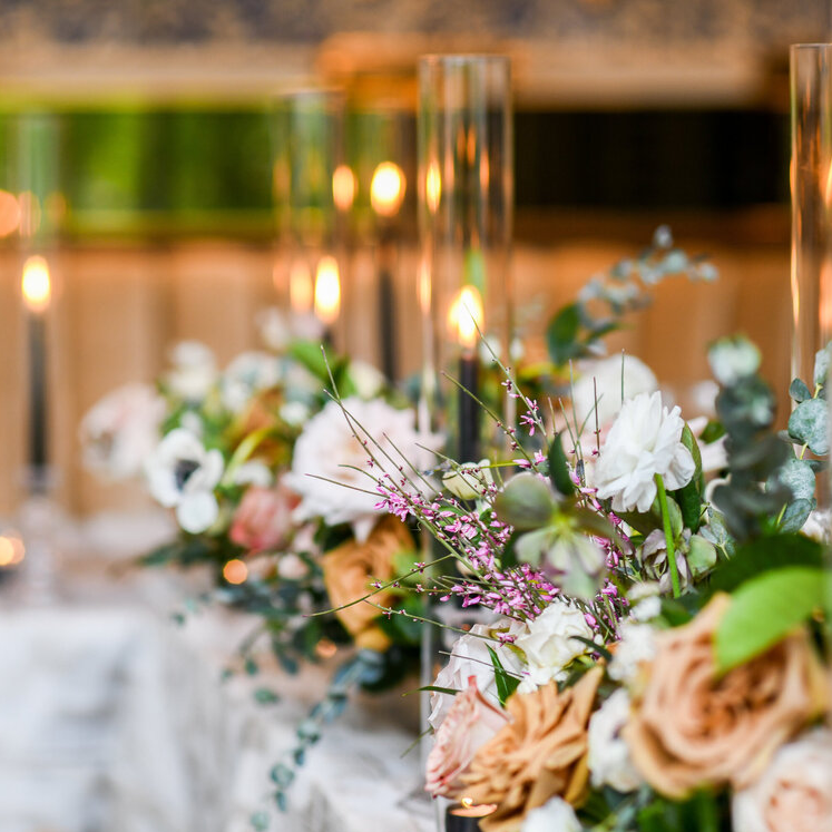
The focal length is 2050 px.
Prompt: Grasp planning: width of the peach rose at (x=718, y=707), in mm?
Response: Roughly 99 millimetres.

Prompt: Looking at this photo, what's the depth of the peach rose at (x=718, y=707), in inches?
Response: I'd say 38.8 inches.

